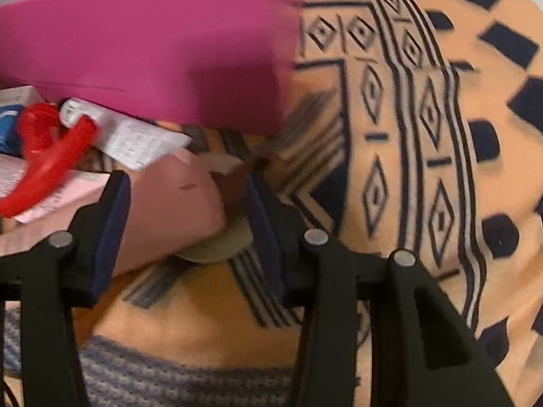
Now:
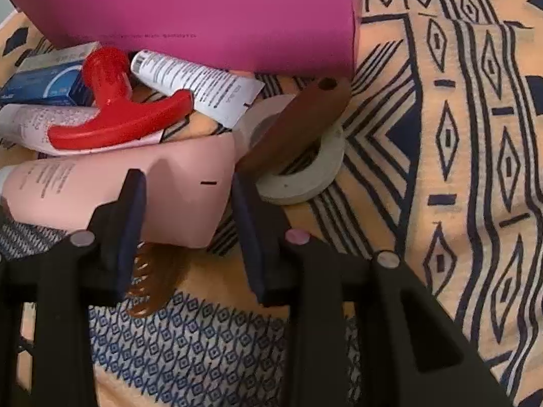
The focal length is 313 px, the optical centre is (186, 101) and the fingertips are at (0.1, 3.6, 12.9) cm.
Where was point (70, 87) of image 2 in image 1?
[5, 134]
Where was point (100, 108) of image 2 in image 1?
[29, 164]
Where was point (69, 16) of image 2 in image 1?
[4, 59]
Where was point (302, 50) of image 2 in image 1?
[227, 107]
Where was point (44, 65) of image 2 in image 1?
out of view
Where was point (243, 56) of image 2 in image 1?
[172, 108]
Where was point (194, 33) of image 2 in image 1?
[124, 87]
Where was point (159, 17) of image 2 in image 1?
[92, 65]
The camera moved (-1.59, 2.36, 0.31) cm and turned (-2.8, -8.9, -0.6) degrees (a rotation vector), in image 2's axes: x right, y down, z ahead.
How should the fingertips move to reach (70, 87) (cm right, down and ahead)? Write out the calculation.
In image 1: (5, 134)
Lens distortion: too large to triangulate
Depth ≈ 22.3 cm
Right of the camera ≈ -8.7 cm
Down from the camera ≈ -1.1 cm
Offset = (right, down, depth) - fingertips = (-8.7, -1.1, 22.3) - (0.1, 3.6, 12.9) = (-8.8, -4.7, 9.4) cm
Between the fingers? no
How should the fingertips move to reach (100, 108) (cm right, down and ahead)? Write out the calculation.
In image 1: (29, 164)
Lens distortion: too large to triangulate
Depth ≈ 18.2 cm
Right of the camera = (x - centre x) · depth / focal length = (100 - 186) · 18.2 / 313 = -5.0 cm
Down from the camera = (y - centre y) · depth / focal length = (108 - 101) · 18.2 / 313 = 0.4 cm
Offset = (right, down, depth) - fingertips = (-5.0, 0.4, 18.2) - (0.1, 3.6, 12.9) = (-5.1, -3.2, 5.3) cm
Between the fingers? no
